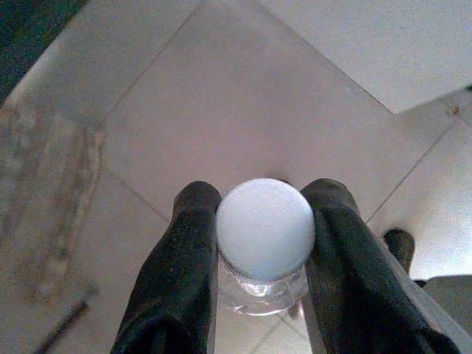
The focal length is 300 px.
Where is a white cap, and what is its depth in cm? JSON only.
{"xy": [264, 217], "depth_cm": 8.0}
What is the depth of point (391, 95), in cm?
59.5
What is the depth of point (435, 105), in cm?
64.4
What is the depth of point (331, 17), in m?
0.520
